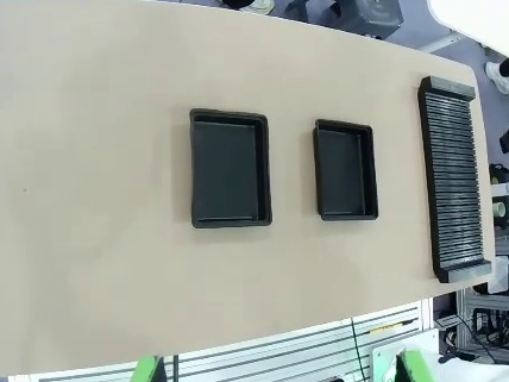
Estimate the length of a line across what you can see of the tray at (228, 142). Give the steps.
Physical size ≈ 12.7 cm
Opposite edges: (193, 169), (268, 168)
Apparent size = √((268 − 193)² + (169 − 168)²) = 75 px
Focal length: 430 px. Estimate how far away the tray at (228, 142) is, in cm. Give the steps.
Distance = focal length × physical size / apparent size = 430 × 12.7 / 75 = 72.8 cm
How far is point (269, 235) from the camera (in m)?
0.75
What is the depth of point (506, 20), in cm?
120.9
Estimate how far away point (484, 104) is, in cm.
259.2
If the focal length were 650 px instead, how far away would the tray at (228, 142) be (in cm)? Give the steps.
Distance = focal length × physical size / apparent size = 650 × 12.7 / 75 = 110.1 cm
